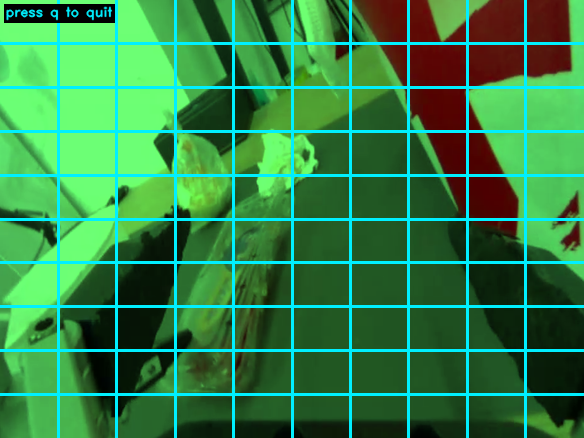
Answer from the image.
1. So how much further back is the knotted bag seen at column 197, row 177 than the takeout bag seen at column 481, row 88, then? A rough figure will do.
36 cm
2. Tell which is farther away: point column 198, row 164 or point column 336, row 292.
point column 198, row 164
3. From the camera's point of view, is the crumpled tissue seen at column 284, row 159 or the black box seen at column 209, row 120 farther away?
the black box
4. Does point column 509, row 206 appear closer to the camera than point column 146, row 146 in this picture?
yep
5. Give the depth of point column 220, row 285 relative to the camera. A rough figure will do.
33 cm
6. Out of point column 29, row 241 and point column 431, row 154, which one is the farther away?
point column 29, row 241
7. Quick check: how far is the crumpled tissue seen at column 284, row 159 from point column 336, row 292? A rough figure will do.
21 cm
